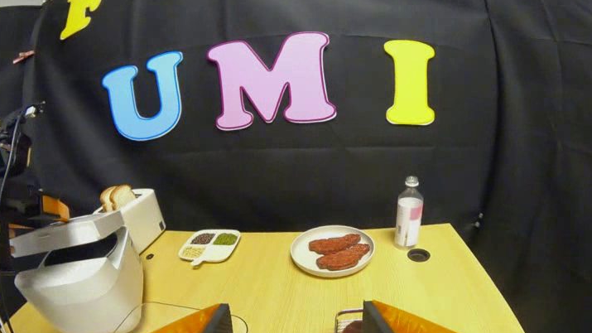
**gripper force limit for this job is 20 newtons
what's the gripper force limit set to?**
the gripper force limit is 20 newtons.

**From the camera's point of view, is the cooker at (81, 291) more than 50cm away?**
no

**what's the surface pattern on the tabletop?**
light wood grain

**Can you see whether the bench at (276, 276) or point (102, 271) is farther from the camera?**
Between point (102, 271) and the bench at (276, 276), the one that lies farther from the camera is the bench at (276, 276).

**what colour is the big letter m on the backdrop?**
light purple with a darker edge

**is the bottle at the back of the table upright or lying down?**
the bottle is standing upright.

